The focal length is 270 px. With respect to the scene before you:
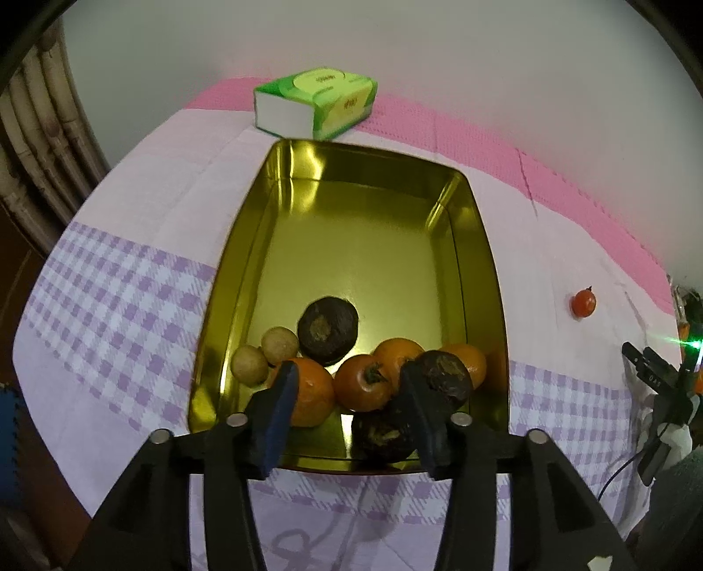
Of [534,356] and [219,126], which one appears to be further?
[219,126]

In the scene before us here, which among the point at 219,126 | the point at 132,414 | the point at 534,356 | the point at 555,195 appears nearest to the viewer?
the point at 132,414

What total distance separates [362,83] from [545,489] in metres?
0.386

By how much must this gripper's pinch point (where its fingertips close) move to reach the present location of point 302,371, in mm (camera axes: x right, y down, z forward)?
(-26, 5, 12)

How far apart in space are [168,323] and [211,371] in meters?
0.068

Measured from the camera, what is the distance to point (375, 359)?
13.9 centimetres

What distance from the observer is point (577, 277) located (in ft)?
0.842

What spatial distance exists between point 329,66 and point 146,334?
1.556 ft

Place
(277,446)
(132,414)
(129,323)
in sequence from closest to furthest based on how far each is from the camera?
(277,446), (132,414), (129,323)

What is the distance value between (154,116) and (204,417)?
77.1 cm

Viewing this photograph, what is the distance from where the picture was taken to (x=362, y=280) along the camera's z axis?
0.206 meters

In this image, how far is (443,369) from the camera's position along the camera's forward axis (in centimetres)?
13.4

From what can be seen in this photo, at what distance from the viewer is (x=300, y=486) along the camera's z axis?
0.460 feet

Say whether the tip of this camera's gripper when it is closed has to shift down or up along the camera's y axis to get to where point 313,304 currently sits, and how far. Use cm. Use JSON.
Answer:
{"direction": "up", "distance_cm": 3.1}

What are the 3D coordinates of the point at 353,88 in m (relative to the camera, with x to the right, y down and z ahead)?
(0.004, -0.249, 0.249)

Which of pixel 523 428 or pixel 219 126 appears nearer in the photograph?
pixel 523 428

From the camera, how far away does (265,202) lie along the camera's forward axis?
209 mm

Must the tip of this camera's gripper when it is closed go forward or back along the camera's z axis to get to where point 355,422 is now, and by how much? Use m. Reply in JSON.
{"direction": "forward", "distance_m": 0.022}

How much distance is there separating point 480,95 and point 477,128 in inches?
2.54

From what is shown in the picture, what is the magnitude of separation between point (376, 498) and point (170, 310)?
197 mm

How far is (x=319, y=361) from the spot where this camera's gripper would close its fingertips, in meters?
0.036

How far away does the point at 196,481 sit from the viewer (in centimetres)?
12.8

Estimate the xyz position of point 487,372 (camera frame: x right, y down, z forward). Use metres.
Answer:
(0.092, 0.049, 0.161)

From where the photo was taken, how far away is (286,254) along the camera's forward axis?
0.206 metres

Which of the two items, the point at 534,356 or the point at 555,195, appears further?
the point at 555,195

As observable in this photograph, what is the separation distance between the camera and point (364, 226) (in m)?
0.228

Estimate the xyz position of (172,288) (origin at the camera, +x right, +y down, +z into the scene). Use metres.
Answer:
(-0.139, -0.008, 0.179)
